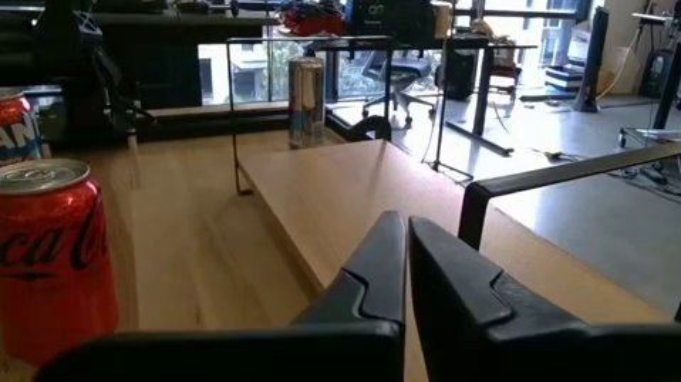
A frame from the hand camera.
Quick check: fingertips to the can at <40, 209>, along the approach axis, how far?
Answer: 141mm from the fingertips.
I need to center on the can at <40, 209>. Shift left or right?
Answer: Should be left.
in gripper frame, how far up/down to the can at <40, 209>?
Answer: You'd move 67mm down.
